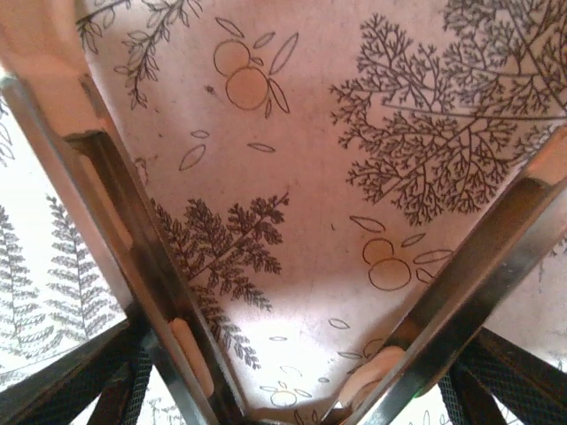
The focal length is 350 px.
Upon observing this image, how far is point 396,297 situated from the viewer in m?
0.09

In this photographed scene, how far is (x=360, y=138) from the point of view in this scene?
83 mm

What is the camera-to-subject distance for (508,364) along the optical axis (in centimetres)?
6.4

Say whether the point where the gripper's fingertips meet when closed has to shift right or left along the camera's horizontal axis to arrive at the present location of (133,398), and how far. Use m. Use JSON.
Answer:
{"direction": "left", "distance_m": 0.040}

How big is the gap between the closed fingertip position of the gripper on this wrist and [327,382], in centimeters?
2.3

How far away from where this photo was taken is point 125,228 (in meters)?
0.08

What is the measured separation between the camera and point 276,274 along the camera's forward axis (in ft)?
0.31

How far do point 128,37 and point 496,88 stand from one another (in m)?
0.09

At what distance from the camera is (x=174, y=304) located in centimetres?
9.0

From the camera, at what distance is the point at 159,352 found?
3.31 inches

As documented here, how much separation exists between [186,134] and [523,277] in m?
0.08

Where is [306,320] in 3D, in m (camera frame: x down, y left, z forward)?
(0.030, -0.006, 0.098)

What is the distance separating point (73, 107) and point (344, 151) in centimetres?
6.0

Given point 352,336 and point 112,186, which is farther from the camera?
point 352,336

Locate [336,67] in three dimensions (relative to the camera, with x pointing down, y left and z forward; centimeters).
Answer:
(-3.4, -1.2, 7.8)

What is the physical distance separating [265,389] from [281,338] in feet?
0.06

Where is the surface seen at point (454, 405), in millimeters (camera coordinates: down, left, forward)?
(47, -42, 85)

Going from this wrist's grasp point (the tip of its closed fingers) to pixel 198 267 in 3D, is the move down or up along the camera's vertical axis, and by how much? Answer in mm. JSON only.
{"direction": "up", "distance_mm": 18}

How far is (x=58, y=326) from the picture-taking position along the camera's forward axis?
105 millimetres

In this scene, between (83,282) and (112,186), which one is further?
(83,282)

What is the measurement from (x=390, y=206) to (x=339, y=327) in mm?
37

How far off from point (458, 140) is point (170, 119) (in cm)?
6.9

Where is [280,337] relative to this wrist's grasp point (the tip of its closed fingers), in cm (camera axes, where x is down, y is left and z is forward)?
(0.3, 0.3, 0.4)

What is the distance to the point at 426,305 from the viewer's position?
0.294ft
